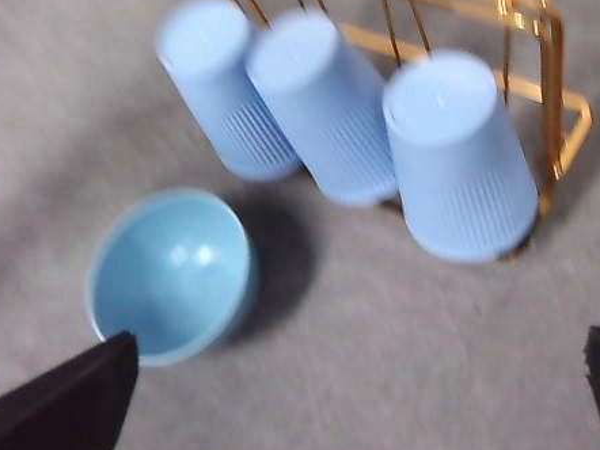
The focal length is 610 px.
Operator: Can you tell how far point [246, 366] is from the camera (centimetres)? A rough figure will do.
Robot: 44 cm
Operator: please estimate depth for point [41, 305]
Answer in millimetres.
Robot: 530 mm
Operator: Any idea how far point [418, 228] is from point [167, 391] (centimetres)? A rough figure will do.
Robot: 22 cm
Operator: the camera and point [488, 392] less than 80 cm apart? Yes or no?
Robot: Yes
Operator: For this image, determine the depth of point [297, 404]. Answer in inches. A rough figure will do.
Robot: 16 in
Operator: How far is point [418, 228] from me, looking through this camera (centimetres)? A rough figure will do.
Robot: 35 cm
